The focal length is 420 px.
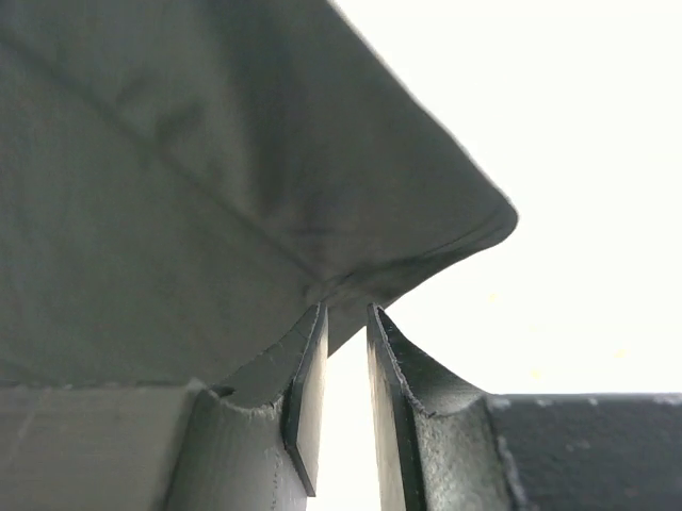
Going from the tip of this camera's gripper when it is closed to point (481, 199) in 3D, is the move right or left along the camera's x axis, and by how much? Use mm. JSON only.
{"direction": "right", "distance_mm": 59}

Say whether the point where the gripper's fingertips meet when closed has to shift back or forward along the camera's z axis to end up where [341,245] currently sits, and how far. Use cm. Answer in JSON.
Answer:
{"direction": "forward", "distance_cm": 5.0}

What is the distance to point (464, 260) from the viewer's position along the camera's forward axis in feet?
0.686

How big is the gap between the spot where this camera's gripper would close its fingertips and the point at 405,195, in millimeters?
64

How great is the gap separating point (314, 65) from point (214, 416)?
14.4 centimetres

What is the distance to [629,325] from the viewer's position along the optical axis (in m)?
0.243

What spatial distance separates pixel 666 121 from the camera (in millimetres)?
176

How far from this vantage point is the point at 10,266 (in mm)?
194

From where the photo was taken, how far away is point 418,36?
152 mm

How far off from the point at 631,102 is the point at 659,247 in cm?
8.4

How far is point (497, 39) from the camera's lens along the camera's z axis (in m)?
0.154

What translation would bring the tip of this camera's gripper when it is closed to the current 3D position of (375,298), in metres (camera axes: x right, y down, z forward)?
(0.015, 0.001, 0.068)

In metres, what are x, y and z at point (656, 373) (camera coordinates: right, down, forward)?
(0.200, 0.072, 0.270)

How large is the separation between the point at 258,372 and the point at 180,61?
0.124 metres

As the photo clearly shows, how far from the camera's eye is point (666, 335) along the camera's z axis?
9.86 inches

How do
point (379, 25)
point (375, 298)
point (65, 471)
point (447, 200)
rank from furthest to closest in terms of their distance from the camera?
1. point (375, 298)
2. point (447, 200)
3. point (379, 25)
4. point (65, 471)

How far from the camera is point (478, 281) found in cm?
21.8

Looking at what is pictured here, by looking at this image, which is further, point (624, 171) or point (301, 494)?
point (624, 171)

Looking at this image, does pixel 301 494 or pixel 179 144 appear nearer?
pixel 301 494

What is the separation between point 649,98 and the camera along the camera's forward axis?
170 mm

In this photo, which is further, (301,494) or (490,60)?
(490,60)

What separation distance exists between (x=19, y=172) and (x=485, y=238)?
0.201 metres

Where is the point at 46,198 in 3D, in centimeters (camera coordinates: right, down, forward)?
(-13.0, -2.7, 17.7)

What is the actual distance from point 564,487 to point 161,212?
0.187m

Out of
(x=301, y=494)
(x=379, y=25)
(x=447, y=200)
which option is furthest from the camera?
(x=447, y=200)

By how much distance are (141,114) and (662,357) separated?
31.8 centimetres

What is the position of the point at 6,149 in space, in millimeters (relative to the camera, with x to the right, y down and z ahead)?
(-136, -45, 165)
